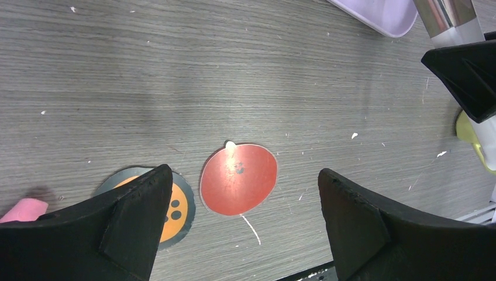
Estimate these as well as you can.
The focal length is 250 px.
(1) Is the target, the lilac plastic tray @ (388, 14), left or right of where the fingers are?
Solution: My answer: right.
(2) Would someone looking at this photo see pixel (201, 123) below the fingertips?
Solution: No.
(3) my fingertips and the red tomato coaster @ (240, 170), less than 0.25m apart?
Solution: Yes.
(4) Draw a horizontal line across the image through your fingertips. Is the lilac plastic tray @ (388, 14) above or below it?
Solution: The lilac plastic tray @ (388, 14) appears above the fingertips in the image.
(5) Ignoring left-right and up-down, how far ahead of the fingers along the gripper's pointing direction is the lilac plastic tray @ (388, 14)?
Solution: 21.9cm from the fingertips.
